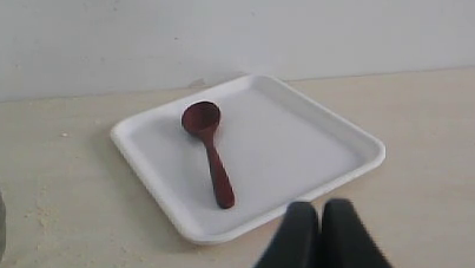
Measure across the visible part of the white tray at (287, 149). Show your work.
Actual size ≈ 19.4 cm
Edge pixels: (150, 193), (324, 107)
Size in pixels = sqrt((324 - 150)^2 + (193 - 107)^2) = 194 px
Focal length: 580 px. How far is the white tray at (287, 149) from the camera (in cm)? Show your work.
Distance from the camera = focal length * actual size / size in pixels = 580 * 19.4 / 194 = 58.0 cm
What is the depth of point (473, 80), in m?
0.652
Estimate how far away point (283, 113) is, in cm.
62.5
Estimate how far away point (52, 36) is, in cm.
69.1
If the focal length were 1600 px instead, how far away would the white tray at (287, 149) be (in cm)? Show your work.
Distance from the camera = focal length * actual size / size in pixels = 1600 * 19.4 / 194 = 160.0 cm
